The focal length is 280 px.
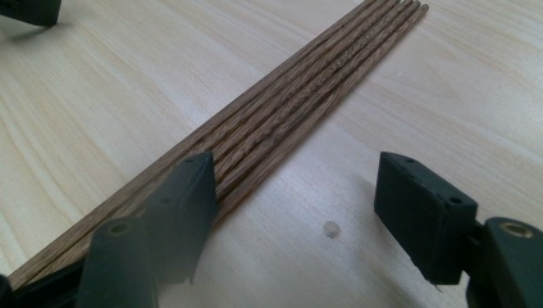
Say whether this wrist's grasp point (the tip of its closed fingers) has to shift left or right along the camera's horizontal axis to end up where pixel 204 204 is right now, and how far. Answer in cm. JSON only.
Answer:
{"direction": "left", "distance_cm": 2.8}

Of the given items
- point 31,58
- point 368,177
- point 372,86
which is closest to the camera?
point 368,177

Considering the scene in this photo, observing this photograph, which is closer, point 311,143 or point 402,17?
point 311,143

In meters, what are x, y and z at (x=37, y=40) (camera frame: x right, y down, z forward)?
(-0.140, -0.068, 0.166)

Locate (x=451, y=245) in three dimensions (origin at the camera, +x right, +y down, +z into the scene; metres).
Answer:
(0.043, 0.022, 0.066)

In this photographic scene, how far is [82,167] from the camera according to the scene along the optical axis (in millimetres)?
126

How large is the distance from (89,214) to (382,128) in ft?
0.421

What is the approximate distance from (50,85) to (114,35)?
0.148 feet

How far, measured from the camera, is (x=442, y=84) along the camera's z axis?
0.133 m

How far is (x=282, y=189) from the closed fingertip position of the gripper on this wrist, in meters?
0.010

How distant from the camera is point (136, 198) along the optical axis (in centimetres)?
11.2

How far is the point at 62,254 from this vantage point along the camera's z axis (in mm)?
102

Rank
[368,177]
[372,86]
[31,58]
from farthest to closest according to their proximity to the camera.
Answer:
[31,58]
[372,86]
[368,177]

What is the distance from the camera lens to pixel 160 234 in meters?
0.065

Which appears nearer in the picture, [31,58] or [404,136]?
[404,136]

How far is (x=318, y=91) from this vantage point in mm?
131

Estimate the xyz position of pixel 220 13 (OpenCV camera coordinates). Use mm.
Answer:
(-30, -84, 166)

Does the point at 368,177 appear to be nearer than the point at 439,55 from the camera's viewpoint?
Yes

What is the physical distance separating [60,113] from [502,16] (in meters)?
0.239

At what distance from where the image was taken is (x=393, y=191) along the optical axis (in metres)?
0.082

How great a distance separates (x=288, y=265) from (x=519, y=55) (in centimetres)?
15.2

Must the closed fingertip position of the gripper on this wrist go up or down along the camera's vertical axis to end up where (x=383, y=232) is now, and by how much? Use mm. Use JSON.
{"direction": "down", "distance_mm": 23}

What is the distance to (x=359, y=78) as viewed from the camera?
0.451 feet

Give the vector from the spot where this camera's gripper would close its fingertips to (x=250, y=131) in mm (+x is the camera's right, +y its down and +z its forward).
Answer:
(-18, -16, 11)

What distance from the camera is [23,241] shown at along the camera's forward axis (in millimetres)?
112

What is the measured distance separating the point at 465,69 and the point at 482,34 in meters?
0.028
